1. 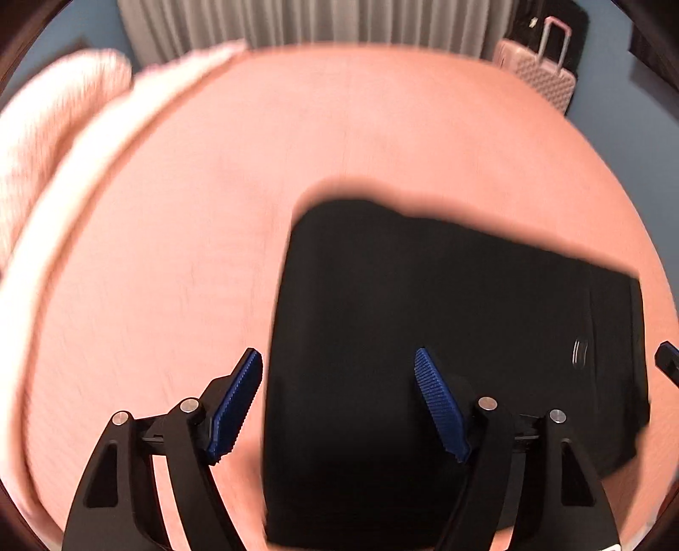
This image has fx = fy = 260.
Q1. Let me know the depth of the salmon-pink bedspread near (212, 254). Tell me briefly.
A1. Close to 0.228 metres.

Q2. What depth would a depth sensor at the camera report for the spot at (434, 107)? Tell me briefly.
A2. About 0.374 metres from the camera.

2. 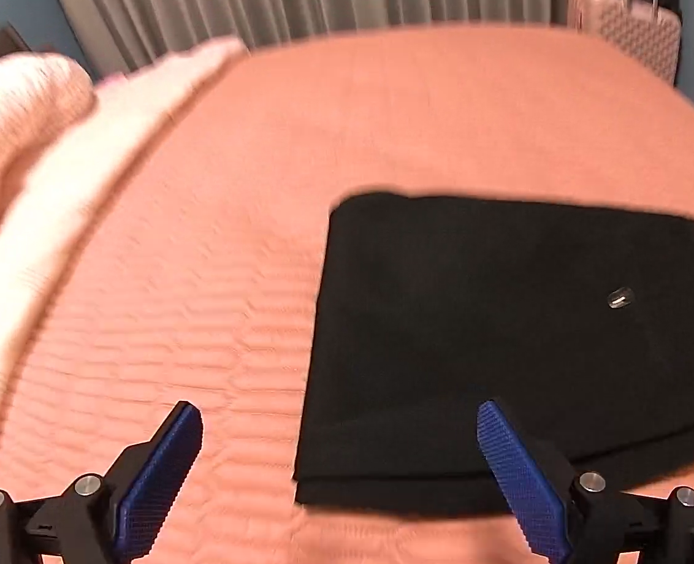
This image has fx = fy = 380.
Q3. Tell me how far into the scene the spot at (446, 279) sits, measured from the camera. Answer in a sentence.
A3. It's roughly 0.308 metres from the lens.

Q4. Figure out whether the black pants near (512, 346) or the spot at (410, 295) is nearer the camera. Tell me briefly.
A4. the black pants near (512, 346)

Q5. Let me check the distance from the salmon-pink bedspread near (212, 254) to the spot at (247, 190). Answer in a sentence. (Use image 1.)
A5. My estimate is 0.089 metres.

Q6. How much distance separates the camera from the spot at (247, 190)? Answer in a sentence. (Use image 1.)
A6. That's 0.269 metres.

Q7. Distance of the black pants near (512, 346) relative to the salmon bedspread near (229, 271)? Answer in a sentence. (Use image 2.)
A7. It comes to 0.274 metres.

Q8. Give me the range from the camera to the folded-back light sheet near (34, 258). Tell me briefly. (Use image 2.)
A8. Around 0.424 metres.

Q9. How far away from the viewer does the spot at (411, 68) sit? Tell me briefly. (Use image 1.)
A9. Looks like 0.501 metres.

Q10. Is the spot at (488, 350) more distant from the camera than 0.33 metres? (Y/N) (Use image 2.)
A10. N

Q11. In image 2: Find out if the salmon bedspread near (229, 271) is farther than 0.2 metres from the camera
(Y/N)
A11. Y

